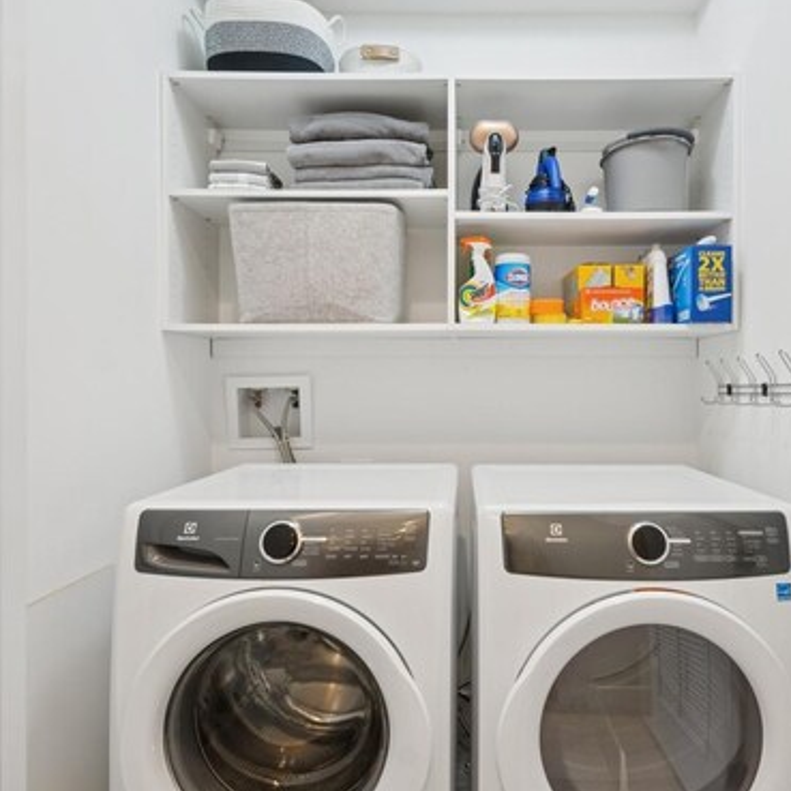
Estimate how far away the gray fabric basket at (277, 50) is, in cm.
147.9
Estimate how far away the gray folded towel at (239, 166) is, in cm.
151.9
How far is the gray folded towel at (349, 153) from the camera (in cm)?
146.5
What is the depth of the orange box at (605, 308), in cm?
152.1
